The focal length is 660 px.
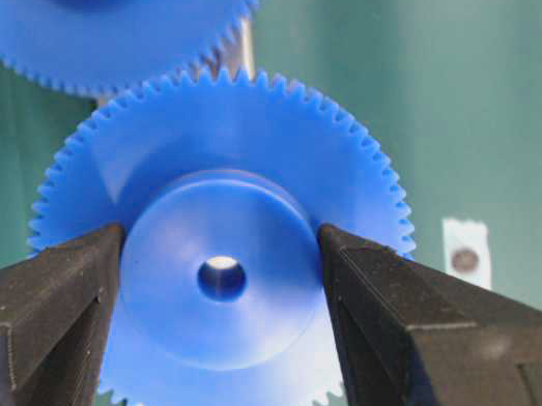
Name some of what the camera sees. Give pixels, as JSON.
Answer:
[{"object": "small gear", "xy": [229, 178]}]

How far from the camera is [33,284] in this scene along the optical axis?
0.354 ft

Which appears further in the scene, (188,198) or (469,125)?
(469,125)

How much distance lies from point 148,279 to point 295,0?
0.620 feet

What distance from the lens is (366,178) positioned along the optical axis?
0.17m

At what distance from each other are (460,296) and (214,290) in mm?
72

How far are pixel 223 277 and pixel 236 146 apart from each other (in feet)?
0.11

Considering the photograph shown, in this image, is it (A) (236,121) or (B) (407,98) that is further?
(B) (407,98)

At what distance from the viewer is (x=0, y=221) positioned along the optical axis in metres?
0.32

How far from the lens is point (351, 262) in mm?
129

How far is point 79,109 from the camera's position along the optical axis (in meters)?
0.32

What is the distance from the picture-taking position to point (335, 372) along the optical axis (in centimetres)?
17.0

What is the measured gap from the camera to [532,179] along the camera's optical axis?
29.5 cm

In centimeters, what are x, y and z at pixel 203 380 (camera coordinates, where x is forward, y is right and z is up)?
(16.8, -1.7, -4.6)

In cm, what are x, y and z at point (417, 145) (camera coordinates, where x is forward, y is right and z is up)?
(29.8, 6.5, 2.6)

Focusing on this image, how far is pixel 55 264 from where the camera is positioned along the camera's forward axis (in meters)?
0.12

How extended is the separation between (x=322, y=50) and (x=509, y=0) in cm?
8.5
